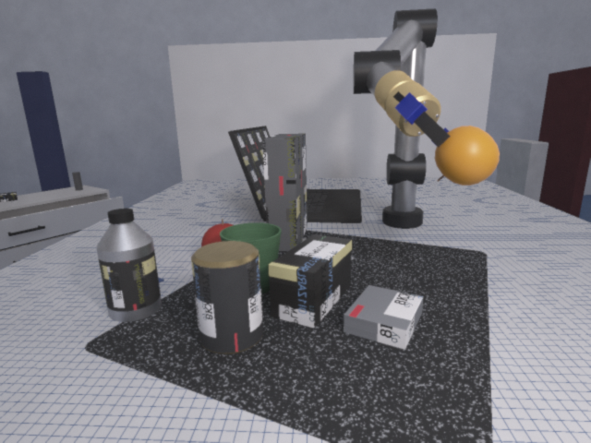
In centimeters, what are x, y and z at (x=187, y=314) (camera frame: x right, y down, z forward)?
(-14.4, 12.4, 49.7)

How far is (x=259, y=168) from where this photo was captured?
100.1 centimetres

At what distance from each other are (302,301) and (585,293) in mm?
412

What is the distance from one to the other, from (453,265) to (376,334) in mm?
279

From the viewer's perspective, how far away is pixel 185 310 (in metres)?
0.506

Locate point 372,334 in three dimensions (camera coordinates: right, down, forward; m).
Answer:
(0.089, 0.130, 0.427)

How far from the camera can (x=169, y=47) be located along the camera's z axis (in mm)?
1413

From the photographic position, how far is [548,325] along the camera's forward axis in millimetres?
452

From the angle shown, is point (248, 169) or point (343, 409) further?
point (248, 169)

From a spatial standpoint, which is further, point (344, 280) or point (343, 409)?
point (344, 280)

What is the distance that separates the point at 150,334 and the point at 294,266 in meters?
0.194

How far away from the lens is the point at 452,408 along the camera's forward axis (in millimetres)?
329

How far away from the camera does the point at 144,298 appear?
484 millimetres

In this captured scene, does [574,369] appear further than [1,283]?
No

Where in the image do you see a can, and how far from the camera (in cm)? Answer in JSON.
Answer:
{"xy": [228, 296], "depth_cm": 38.7}

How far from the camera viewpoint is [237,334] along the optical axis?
40.2cm

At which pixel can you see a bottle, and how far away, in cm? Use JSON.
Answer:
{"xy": [128, 269], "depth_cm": 46.4}

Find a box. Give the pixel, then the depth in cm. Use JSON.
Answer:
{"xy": [286, 186], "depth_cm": 67.8}

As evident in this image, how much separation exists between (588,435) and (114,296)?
50.4 cm

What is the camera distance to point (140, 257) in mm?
471
